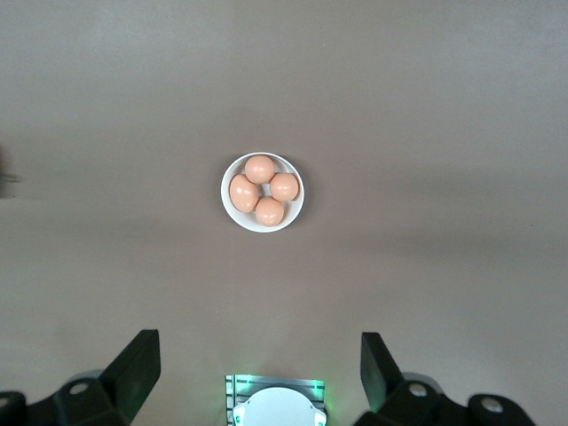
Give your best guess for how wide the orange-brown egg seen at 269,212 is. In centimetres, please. 4.0 centimetres.
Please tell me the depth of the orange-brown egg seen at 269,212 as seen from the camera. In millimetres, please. 493 millimetres.
